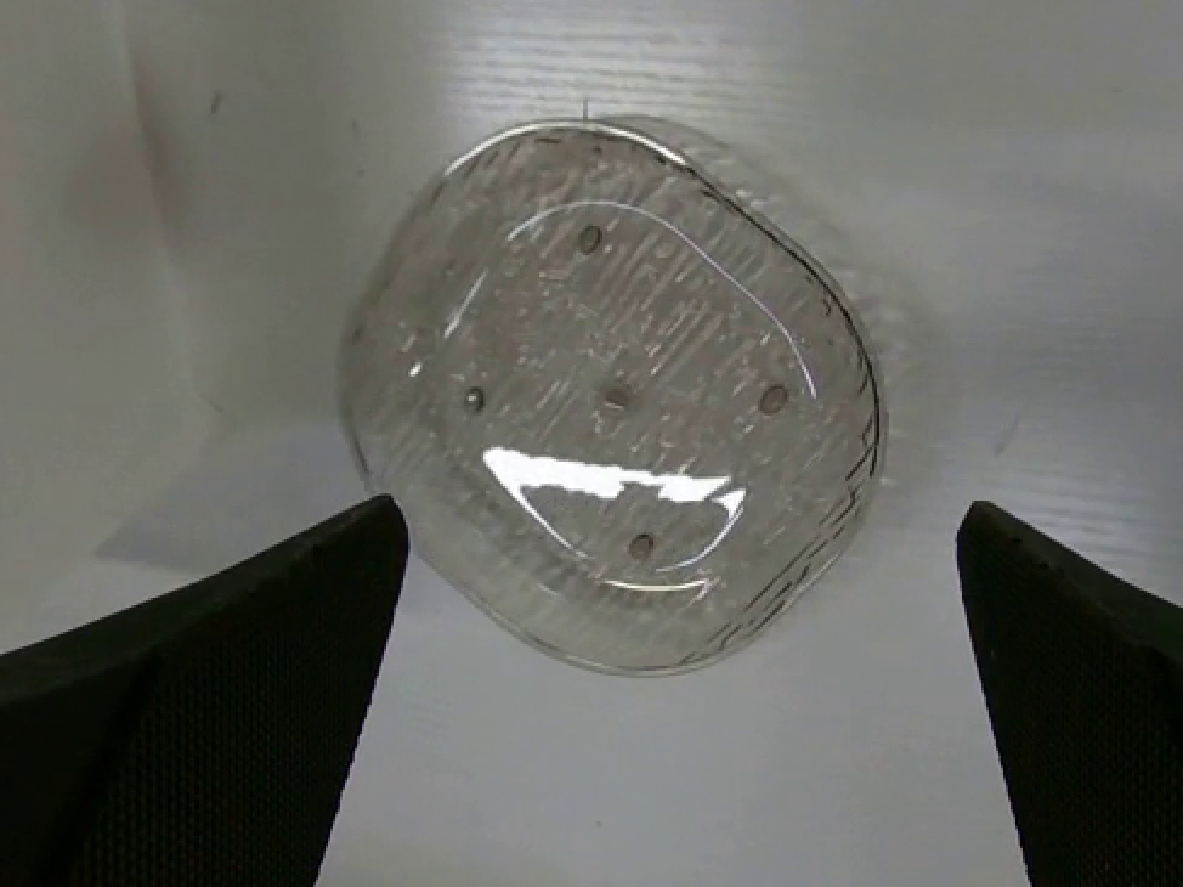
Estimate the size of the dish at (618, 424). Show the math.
Actual size ≈ 15.4 cm
Edges: (397, 232), (822, 572)
Apparent size = √((822 - 397)² + (572 - 232)²) = 544 px
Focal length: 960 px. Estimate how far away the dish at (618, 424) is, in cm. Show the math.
Distance from the camera = focal length × actual size / apparent size = 960 × 15.4 / 544 = 27.2 cm
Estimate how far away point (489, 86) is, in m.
0.25
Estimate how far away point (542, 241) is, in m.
0.26
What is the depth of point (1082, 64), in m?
0.21
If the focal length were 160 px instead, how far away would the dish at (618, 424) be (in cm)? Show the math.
Distance from the camera = focal length × actual size / apparent size = 160 × 15.4 / 544 = 4.5 cm
